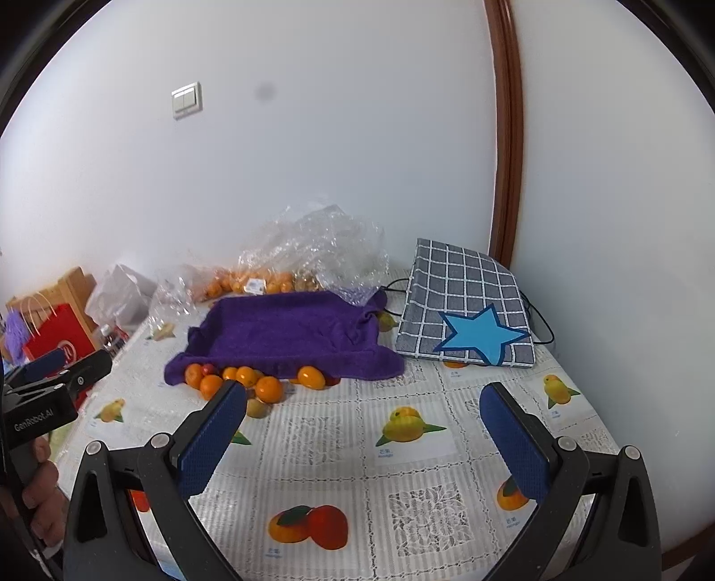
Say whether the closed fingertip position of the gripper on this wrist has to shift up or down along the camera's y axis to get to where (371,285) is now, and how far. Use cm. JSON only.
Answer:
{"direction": "up", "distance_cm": 7.3}

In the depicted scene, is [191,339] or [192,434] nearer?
[192,434]

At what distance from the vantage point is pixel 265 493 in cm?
24.0

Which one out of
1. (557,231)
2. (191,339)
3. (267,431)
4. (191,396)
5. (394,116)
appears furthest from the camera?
(394,116)

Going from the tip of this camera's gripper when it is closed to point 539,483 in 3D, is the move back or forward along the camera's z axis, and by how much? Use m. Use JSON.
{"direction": "back", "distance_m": 0.073}

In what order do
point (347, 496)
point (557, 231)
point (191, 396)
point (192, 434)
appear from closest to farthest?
point (192, 434)
point (347, 496)
point (191, 396)
point (557, 231)

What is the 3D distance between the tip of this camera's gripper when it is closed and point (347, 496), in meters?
0.205

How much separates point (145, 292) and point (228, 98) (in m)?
0.683

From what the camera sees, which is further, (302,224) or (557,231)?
(302,224)

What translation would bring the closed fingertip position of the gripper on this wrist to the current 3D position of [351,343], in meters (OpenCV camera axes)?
(-0.021, 0.030, 0.333)

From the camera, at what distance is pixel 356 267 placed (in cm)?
57.4

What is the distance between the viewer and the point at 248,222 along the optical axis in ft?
2.156

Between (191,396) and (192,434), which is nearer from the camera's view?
(192,434)

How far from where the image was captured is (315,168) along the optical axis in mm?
601

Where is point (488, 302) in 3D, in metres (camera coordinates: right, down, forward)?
(0.248, -0.004, 0.504)

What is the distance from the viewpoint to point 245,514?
0.214m

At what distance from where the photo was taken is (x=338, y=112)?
1.731ft

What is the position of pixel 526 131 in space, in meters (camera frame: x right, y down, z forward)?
(0.399, -0.422, 0.485)

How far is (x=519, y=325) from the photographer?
17.24 inches

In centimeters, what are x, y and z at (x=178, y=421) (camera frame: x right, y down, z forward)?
(-27.4, 17.5, 31.4)

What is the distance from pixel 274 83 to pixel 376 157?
321 millimetres

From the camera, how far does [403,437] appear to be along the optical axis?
0.306 meters

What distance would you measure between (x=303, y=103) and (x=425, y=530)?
30.99 inches

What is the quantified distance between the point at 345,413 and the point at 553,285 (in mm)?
512

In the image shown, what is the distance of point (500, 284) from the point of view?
0.536 metres

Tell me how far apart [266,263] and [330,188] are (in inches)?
9.74

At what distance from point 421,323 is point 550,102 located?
0.568 meters
